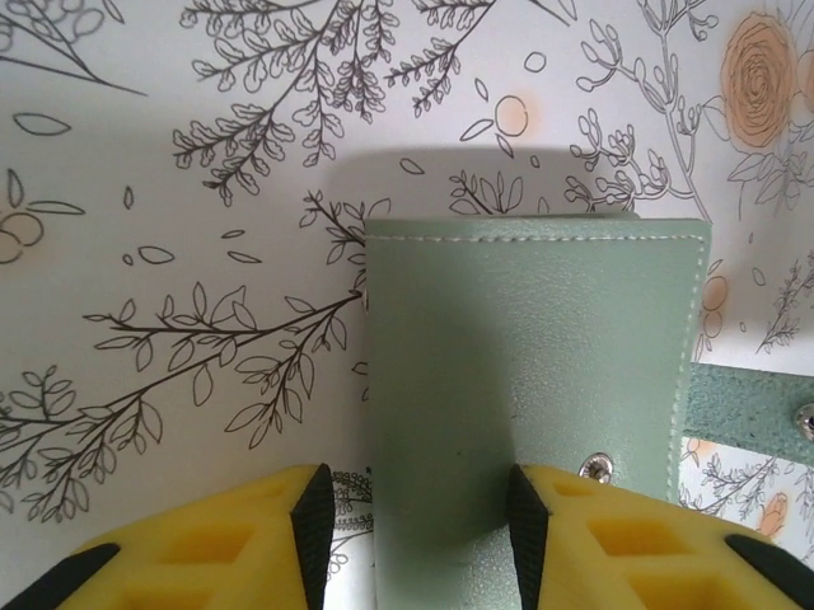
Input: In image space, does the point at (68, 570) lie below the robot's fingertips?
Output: yes
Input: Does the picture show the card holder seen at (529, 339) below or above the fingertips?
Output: above
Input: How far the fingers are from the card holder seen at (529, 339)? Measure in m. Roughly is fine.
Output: 0.03 metres
